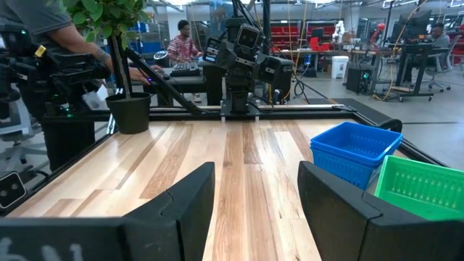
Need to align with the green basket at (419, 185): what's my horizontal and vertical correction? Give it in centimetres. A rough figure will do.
right by 29, down by 16
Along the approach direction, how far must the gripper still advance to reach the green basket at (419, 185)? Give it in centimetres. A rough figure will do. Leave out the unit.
23
